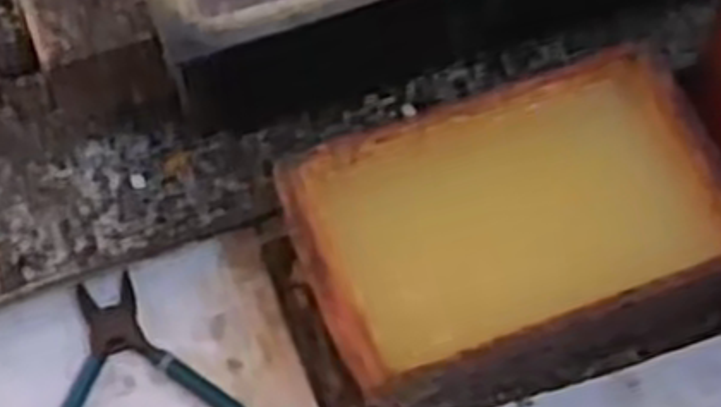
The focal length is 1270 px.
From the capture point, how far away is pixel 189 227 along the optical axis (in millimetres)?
657

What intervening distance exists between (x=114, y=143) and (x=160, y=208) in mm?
52

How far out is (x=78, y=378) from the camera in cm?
62.1

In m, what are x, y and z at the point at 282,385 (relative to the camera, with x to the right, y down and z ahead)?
(-0.038, 0.088, 0.618)

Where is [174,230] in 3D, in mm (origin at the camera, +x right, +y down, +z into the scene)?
(-95, 14, 658)

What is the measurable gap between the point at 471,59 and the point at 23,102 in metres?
0.25

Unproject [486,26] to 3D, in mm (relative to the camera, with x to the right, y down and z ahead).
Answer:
(69, -96, 695)

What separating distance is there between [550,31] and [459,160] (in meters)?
0.14

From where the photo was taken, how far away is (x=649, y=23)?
0.73 m

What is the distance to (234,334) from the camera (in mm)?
634

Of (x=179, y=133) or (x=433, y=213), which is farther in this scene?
(x=179, y=133)

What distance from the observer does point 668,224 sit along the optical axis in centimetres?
57.3

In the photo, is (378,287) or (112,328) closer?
(378,287)

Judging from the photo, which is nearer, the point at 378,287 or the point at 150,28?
the point at 378,287

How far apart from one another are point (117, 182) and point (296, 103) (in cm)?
10.2

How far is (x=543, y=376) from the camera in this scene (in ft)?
1.99

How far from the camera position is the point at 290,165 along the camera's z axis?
23.86 inches

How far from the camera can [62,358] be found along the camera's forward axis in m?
0.62

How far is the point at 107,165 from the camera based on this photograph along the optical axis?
0.68 m

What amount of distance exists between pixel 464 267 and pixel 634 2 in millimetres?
259

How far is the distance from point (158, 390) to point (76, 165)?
13.8 centimetres
